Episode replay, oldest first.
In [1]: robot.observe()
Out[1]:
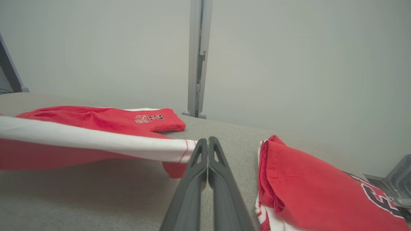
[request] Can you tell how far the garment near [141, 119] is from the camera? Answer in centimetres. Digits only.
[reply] 35.4
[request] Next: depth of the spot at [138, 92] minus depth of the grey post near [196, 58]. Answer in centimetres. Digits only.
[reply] 10.8
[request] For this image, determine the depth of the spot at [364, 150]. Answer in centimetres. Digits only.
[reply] 64.5
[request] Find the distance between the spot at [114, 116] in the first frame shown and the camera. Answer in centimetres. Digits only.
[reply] 34.5
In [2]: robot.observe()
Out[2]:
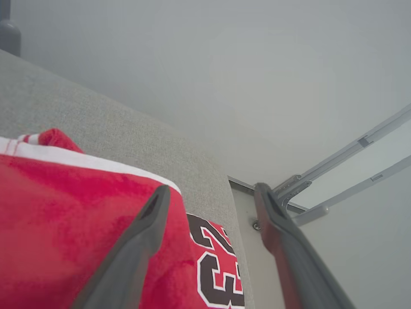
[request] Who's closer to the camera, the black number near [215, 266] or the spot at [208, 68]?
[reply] black number near [215, 266]
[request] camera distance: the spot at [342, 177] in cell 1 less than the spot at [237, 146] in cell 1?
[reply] Yep
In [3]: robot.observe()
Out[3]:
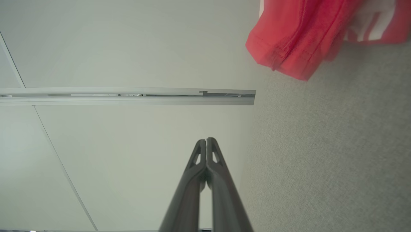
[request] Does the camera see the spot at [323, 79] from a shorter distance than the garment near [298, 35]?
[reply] Nope
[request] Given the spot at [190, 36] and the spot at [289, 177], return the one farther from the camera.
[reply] spot at [190, 36]
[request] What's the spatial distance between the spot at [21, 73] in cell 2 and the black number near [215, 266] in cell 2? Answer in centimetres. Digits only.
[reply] 26.3
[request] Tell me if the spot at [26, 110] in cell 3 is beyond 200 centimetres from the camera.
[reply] Nope
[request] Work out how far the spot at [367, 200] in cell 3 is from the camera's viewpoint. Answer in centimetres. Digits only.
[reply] 11.7
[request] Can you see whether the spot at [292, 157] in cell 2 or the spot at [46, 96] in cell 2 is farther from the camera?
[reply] spot at [292, 157] in cell 2
